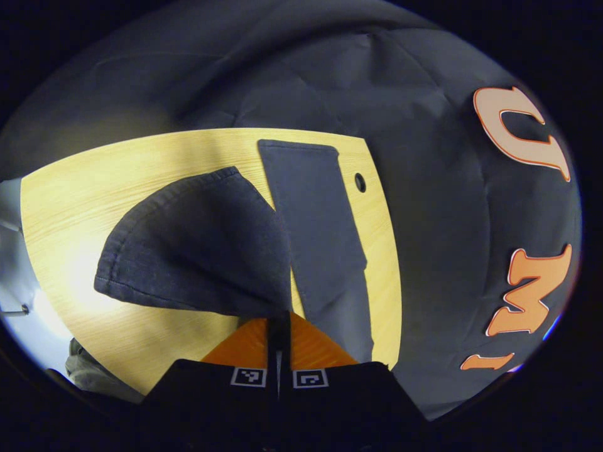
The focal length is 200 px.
Q: How much distance separates the camera from point (184, 98)?
A: about 54.2 cm
Q: Determine the distance from point (168, 316) to point (208, 231).
A: about 13.1 cm
Q: Which object, point (168, 316) or point (393, 118), has more distance to the camera?
A: point (393, 118)
